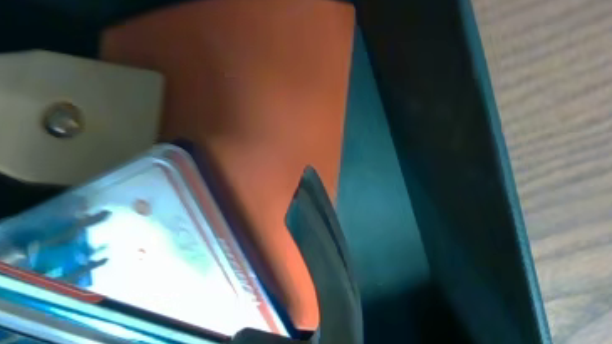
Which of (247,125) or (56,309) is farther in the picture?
(247,125)

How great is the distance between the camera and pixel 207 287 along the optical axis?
0.134 m

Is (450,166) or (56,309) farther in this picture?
(450,166)

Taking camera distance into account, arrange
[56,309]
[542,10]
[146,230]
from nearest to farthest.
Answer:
[56,309] < [146,230] < [542,10]

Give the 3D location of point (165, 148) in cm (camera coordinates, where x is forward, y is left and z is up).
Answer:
(12.9, 3.3, 0.5)

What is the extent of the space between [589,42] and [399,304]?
0.107 meters

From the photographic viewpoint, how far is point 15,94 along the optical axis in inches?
5.17

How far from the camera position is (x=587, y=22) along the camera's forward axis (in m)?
0.185

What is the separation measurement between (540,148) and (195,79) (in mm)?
117

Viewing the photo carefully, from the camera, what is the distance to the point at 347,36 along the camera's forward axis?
0.163 metres

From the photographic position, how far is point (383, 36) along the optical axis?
0.151m

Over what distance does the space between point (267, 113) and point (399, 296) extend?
0.256 feet

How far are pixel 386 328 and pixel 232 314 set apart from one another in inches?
2.68

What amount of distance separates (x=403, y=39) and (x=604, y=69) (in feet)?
0.305

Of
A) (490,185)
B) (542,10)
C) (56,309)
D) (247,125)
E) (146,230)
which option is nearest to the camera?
(56,309)

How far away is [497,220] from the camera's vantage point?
11.1 centimetres

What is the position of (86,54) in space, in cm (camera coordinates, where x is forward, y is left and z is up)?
(16.0, 6.4, 3.4)

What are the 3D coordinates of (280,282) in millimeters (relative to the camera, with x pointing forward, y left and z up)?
(149, 7, -31)

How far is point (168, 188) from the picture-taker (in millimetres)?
128

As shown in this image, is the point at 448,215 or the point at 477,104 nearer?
the point at 477,104

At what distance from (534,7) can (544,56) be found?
0.62 inches

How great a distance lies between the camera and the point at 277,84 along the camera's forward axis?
0.154m

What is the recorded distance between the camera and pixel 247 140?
0.150 m
